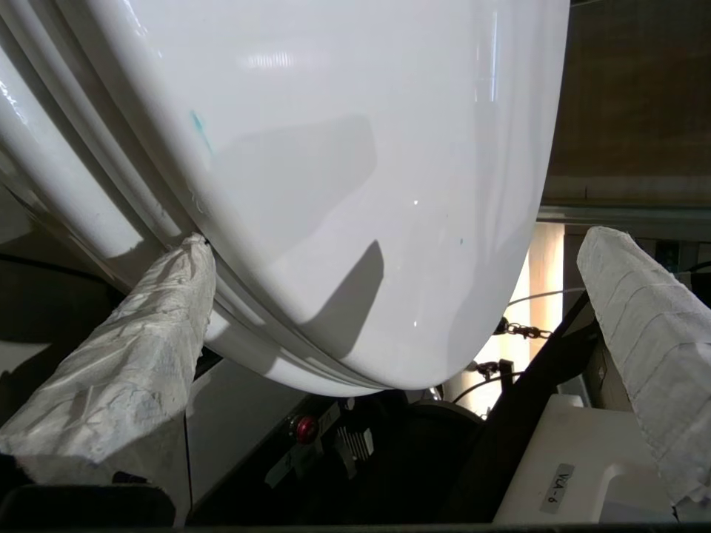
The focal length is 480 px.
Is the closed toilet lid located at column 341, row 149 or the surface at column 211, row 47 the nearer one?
The closer one is the surface at column 211, row 47.
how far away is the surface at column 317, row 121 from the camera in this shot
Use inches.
Approximately 5 in.
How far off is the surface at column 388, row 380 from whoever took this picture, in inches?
7 in or so.
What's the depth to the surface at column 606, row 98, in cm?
Somewhere near 151 cm.
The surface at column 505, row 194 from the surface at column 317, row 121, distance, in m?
It's about 0.16 m.
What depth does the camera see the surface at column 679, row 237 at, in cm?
That's 107 cm.
